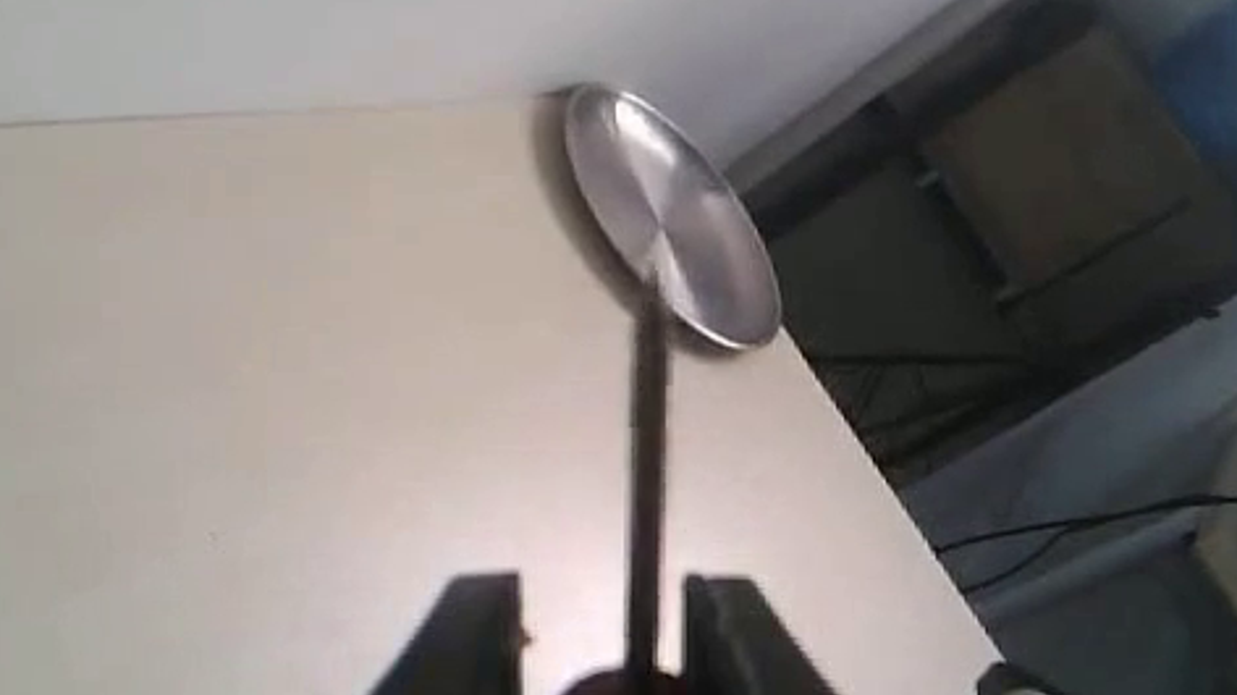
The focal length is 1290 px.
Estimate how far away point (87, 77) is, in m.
0.461
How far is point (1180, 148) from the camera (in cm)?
360.6
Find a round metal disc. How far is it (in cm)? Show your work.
Position in the image: (669, 213)
Edge pixels: (567, 104), (775, 330)
Size in the image = √((775 - 567)² + (330 - 104)²) = 307 px
True size ≈ 20.1 cm
Depth = focal length · true size / size in the image = 1290 · 20.1 / 307 = 84.5 cm
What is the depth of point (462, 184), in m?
0.671
